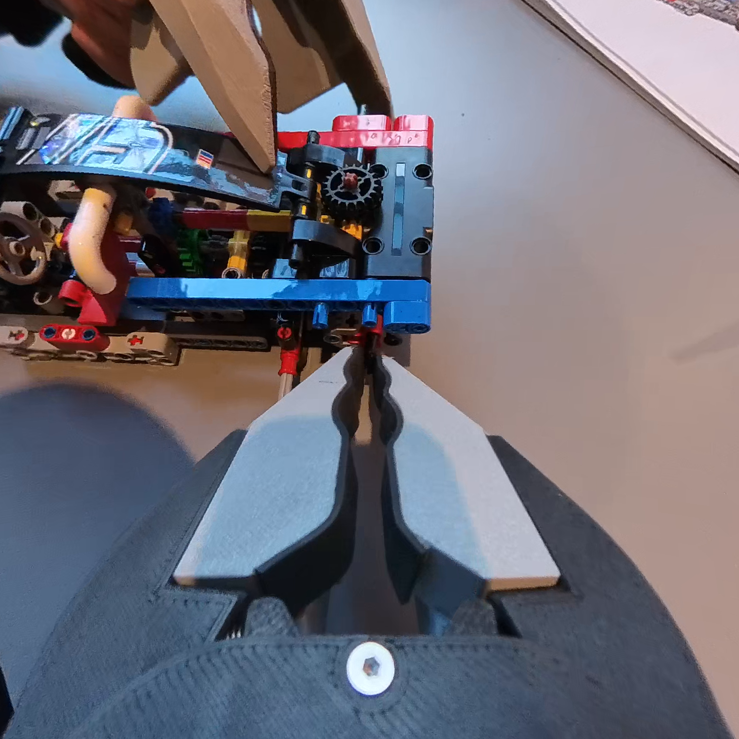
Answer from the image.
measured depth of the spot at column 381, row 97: 17.3 cm
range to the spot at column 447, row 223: 20.1 cm
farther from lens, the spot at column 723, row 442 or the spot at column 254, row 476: The spot at column 723, row 442
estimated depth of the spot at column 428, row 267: 13.8 cm
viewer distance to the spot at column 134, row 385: 17.3 cm
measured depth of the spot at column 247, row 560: 6.5 cm
